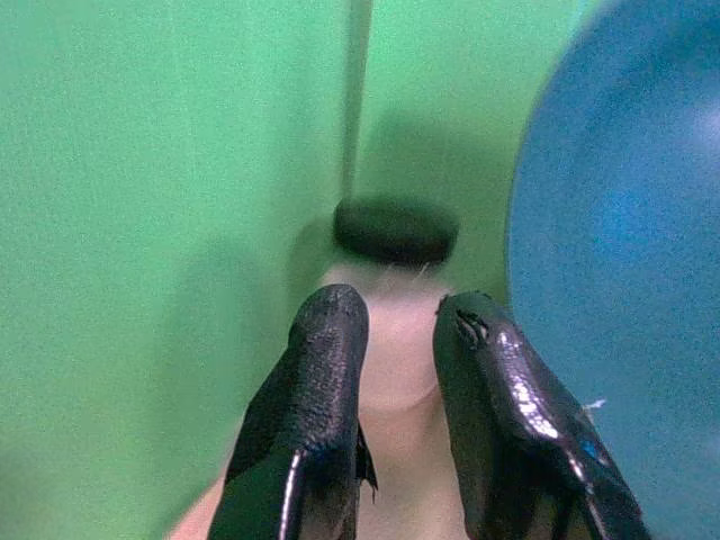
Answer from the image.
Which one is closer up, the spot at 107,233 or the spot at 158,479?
spot at 107,233
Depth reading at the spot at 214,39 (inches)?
8.2
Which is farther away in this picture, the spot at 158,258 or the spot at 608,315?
spot at 158,258
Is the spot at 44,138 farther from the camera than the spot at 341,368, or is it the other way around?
spot at 44,138
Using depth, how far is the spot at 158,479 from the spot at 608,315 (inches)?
9.1
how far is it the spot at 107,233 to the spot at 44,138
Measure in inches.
1.6
